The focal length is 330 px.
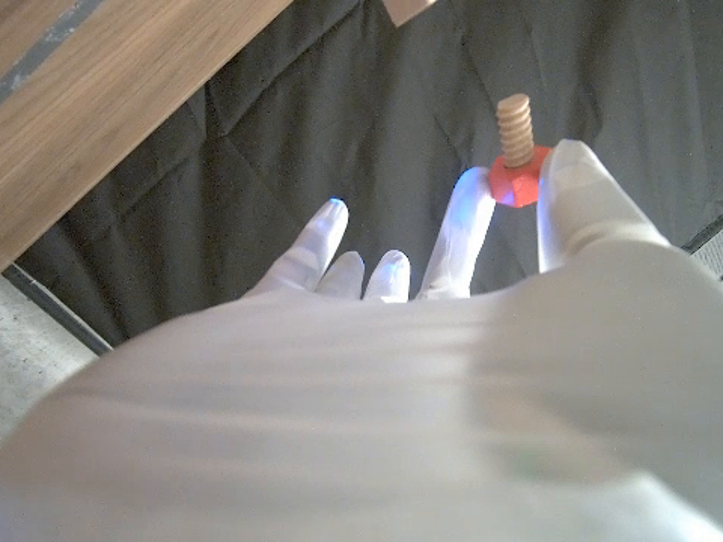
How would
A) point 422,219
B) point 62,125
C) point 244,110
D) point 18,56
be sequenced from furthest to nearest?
point 422,219, point 244,110, point 62,125, point 18,56

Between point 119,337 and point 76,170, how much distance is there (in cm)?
27.3

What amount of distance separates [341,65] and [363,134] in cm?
9.6

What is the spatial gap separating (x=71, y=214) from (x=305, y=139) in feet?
1.199

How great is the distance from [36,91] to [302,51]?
1.057 ft

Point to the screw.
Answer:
(517,151)

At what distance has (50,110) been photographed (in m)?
0.336

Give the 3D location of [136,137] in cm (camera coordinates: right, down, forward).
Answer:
(-30.6, -16.9, 50.0)

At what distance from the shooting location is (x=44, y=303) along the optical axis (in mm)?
588

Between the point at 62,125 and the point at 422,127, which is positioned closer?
the point at 62,125

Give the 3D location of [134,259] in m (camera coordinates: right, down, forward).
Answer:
(-0.361, -0.016, 0.580)

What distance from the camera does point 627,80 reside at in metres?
0.578

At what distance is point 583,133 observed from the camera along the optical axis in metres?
0.596

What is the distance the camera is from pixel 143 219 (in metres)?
0.563

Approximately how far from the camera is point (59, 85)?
1.041 feet

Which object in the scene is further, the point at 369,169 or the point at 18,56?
the point at 369,169

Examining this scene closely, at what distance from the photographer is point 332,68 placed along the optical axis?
52.7 cm

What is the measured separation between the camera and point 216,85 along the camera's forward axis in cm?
52.0
